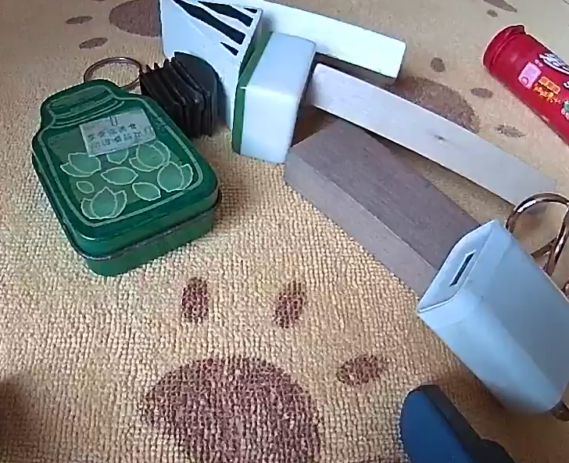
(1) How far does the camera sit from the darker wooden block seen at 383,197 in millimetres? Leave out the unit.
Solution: 138
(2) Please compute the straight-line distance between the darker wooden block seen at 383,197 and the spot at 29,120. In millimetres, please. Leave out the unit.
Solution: 126
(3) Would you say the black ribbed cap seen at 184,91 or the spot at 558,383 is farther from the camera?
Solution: black ribbed cap seen at 184,91
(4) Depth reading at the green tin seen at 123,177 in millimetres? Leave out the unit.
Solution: 121
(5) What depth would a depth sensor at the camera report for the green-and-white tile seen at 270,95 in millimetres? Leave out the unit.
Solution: 138
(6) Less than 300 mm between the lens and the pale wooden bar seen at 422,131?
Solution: yes
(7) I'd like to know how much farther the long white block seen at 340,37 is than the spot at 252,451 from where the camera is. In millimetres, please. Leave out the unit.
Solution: 69
